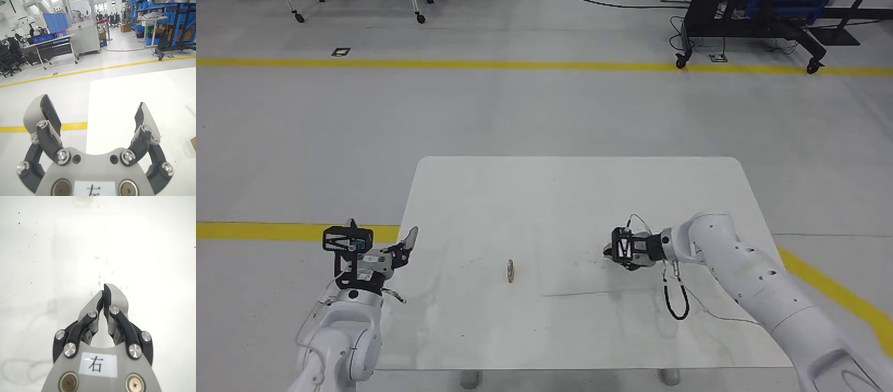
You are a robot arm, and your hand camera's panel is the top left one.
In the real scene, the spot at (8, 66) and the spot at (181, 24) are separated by 584cm, point to point.
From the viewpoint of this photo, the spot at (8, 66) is 314cm away.
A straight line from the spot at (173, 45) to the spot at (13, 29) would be 557cm long.
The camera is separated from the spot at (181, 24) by 213cm.
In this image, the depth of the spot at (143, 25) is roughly 335cm.
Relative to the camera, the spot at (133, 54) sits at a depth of 256cm.
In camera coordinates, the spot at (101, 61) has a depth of 257cm.
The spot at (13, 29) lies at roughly 310cm from the camera.
